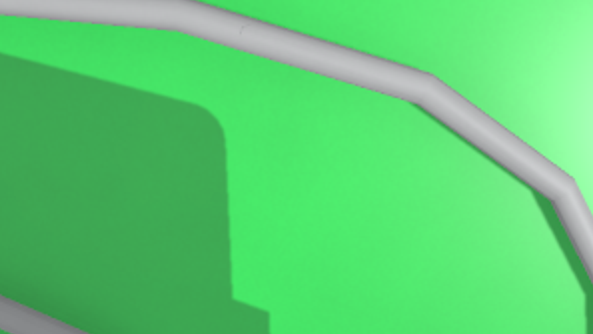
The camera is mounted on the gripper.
Q1. Calculate the distance from pixel x=52, y=67 to pixel x=96, y=99. I need it in centimetres.
A1. about 0.8 centimeters

Q2. What's the depth of pixel x=128, y=17 in this frame (centimetres)?
A2. about 10.5 centimeters

Q3. Using depth, how far is pixel x=378, y=239 from pixel x=128, y=17 (centimetres)?
A3. about 5.2 centimeters

Q4. Depth estimate for pixel x=96, y=99, please. I need it in centimetres.
A4. about 11.3 centimeters

Q5. Depth reading at pixel x=378, y=239 (centimetres)?
A5. about 11.8 centimeters

Q6. Find the depth of pixel x=52, y=67. I need it in centimetres.
A6. about 11.2 centimeters

